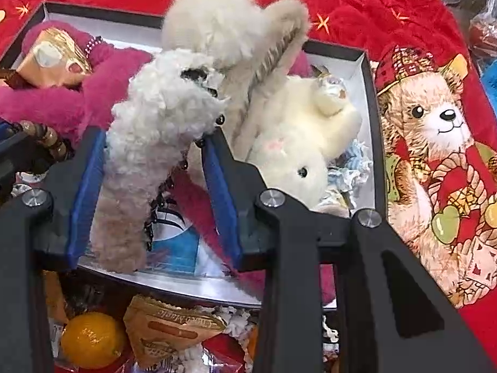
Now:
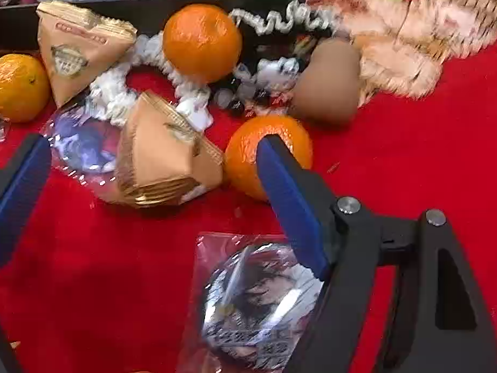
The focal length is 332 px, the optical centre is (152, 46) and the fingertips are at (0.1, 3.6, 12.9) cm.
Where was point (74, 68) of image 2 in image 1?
[162, 354]
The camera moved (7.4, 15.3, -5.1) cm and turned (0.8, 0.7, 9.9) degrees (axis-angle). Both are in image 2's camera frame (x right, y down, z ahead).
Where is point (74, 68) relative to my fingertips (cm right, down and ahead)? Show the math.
In image 1: (162, 354)
Lens distortion: too large to triangulate
Depth by eye ≈ 17.1 cm
Right of the camera = (x - centre x) × depth / focal length = (74 - 152) × 17.1 / 332 = -4.0 cm
Down from the camera = (y - centre y) × depth / focal length = (68 - 46) × 17.1 / 332 = 1.1 cm
From the fingertips = (right, down, depth) - fingertips = (-4.0, 1.1, 17.1) - (0.1, 3.6, 12.9) = (-4.1, -2.5, 4.2) cm
Between the fingers? no
